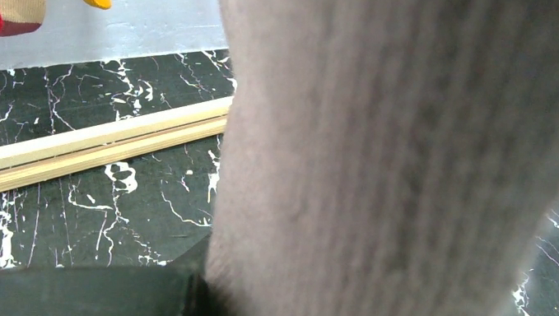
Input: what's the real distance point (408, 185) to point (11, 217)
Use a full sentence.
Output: The distance of point (408, 185) from point (11, 217) is about 33.1 centimeters.
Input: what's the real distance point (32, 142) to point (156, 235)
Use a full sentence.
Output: The distance of point (32, 142) from point (156, 235) is about 12.4 centimeters.
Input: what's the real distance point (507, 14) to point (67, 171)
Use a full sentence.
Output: The distance of point (507, 14) from point (67, 171) is about 34.4 centimeters.
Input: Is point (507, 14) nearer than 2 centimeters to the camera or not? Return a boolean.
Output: false
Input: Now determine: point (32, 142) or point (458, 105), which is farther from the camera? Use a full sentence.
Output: Of the pair point (32, 142) and point (458, 105), the one farther out is point (32, 142).
